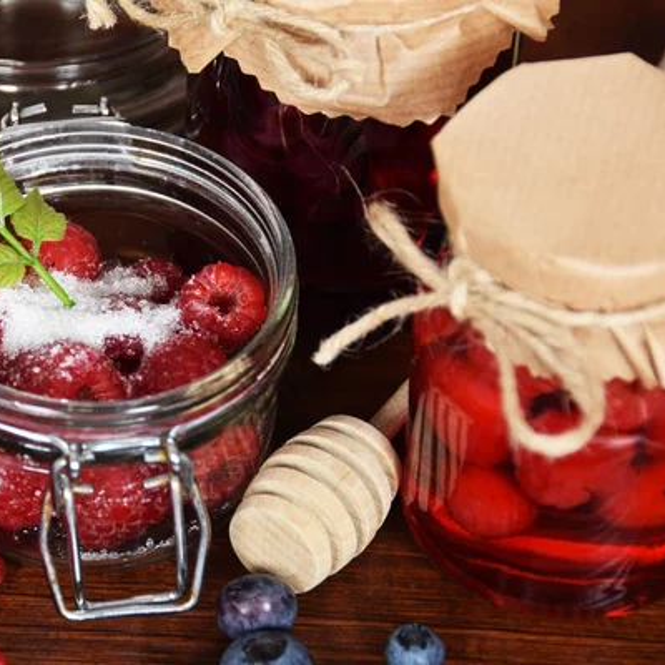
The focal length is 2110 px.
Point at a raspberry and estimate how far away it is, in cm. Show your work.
Location: (67, 373)
Edges: (10, 368), (123, 379)
Size in pixels = √((123 - 10)² + (379 - 368)²) = 114 px
Physical size ≈ 2.3 cm
Distance = focal length · physical size / size in pixels = 2110 · 2.3 / 114 = 42.6 cm
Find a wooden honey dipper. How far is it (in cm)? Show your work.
Location: (321, 497)
Edges: (253, 571), (408, 383)
Size in pixels = √((408 - 253)² + (571 - 383)²) = 244 px
Physical size ≈ 4.9 cm
Distance = focal length · physical size / size in pixels = 2110 · 4.9 / 244 = 42.4 cm
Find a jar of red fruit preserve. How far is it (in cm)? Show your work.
Location: (103, 364)
Edges: (64, 614), (163, 135)
Size in pixels = √((163 - 64)² + (614 - 135)²) = 489 px
Physical size ≈ 10.0 cm
Distance = focal length · physical size / size in pixels = 2110 · 10.0 / 489 = 43.1 cm
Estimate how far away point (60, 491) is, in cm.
40.7
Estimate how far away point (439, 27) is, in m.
0.414
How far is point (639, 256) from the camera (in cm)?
36.2
